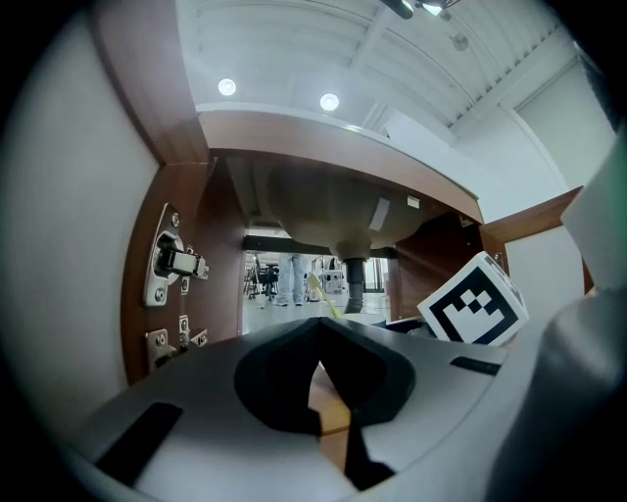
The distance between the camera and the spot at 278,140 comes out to 12.4 centimetres.
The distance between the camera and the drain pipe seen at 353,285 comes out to 29.9 centimetres.
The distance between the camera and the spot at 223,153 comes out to 11.2 centimetres.
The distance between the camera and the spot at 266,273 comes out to 251.3 centimetres.
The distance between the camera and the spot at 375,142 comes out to 16.5 centimetres.
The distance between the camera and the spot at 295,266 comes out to 203.7 centimetres.
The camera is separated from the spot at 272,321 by 102.1 centimetres.
